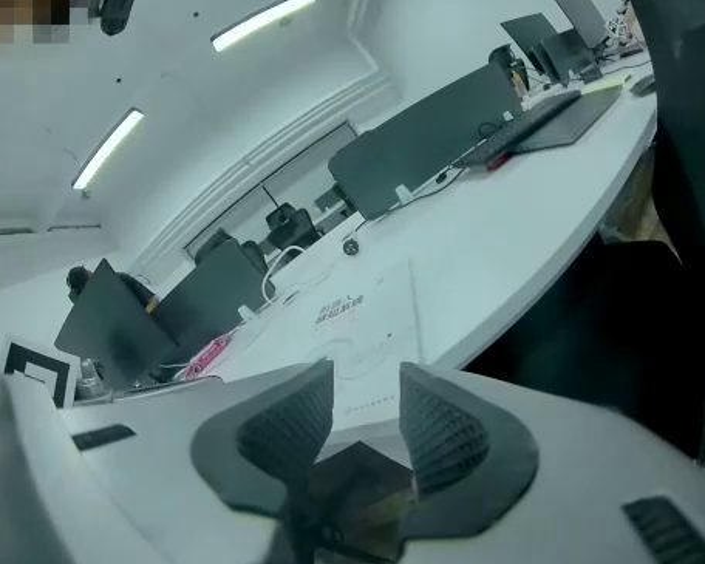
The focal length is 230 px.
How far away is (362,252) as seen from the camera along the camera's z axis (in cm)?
58.6

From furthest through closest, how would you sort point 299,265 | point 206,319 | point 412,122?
point 299,265 → point 206,319 → point 412,122

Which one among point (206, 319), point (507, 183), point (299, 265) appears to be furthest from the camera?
point (299, 265)

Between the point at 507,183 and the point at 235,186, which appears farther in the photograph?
the point at 235,186

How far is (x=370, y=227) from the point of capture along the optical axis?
2.454ft

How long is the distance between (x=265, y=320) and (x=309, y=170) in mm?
3440

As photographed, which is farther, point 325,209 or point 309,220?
point 325,209

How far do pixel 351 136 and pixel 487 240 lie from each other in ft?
12.75

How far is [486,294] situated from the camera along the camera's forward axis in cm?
20.6

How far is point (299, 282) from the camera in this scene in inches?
30.00

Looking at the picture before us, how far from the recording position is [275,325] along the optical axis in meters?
0.55

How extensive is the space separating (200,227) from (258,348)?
3.77 metres

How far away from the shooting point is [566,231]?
0.18 meters

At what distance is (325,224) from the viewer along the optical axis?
321.6cm

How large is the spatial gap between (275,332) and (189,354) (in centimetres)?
53.2

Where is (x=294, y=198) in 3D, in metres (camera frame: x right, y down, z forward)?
(-0.962, -1.348, 3.602)

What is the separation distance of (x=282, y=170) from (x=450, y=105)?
3393mm

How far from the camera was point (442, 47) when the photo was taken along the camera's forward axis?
167.0 cm

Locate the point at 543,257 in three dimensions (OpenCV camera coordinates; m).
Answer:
(0.182, -0.018, 0.184)

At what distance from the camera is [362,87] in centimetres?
268.0

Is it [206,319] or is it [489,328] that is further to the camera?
[206,319]

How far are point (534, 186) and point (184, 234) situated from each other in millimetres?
4152

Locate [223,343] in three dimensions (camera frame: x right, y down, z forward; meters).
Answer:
(-0.403, 0.202, 0.687)
